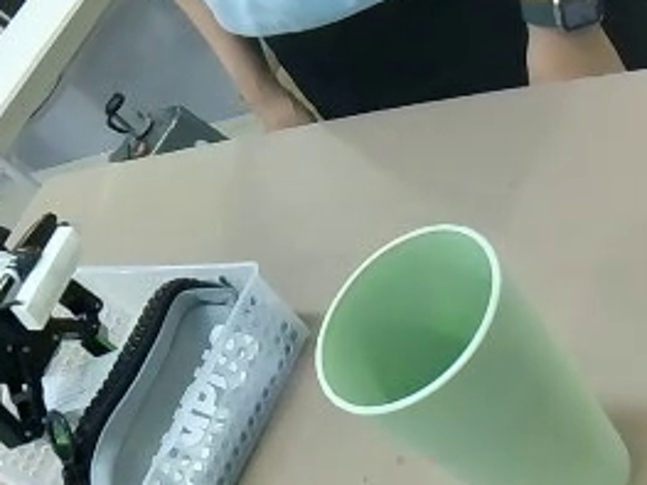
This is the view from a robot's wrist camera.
Input: open gripper how much for the green cup?
[1] 15.0 centimeters
[2] 10.2 centimeters
[3] 7.0 centimeters
[4] 4.8 centimeters
Output: [3]
Input: Which is nearer to us in this shot, the basket or the green cup?
[1] the green cup
[2] the basket
Output: [1]
